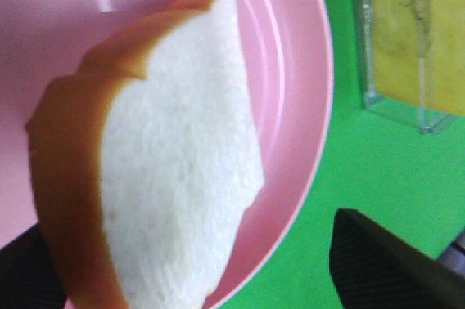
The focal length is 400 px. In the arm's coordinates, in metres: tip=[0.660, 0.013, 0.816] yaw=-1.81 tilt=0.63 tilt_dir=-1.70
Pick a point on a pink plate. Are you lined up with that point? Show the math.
Pink plate: at (21, 16)
Spot straight below the gripper: (103, 166)
Error right in the picture ≈ -0.025 m
Error up in the picture ≈ 0.061 m
Picture right, in the arm's axes = (cos(yaw), sin(yaw)) = (cos(-1.81), sin(-1.81)) = (-0.237, -0.972)
Picture up, in the arm's axes = (-sin(yaw), cos(yaw)) = (0.972, -0.237)
Move = error right * picture right + error up * picture up = -0.025 * (-0.237, -0.972) + 0.061 * (0.972, -0.237) = (0.065, 0.010) m
New position = tip + move = (0.660, 0.013) + (0.065, 0.010) = (0.725, 0.023) m
Length of the move = sqrt(0.065^2 + 0.010^2) = 0.066 m
Lined up (within 0.02 m)? 0.066 >= 0.02, so no
